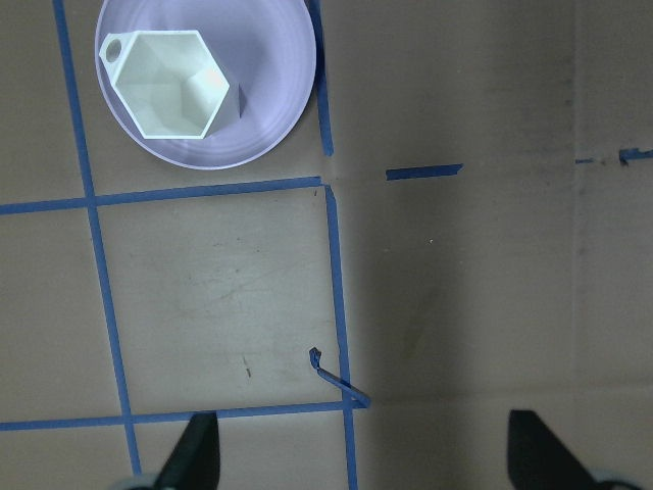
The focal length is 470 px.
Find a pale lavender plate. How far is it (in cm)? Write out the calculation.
Position in the image: (261, 38)
Endpoints: (100, 84), (311, 84)
Size in the image = 311 - 100 = 211 px
Actual size ≈ 19.2 cm
Distance from the camera = focal length × actual size / size in the image = 470 × 19.2 / 211 = 42.8 cm
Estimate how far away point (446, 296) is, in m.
0.480
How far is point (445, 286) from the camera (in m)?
0.478
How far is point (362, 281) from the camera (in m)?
0.479
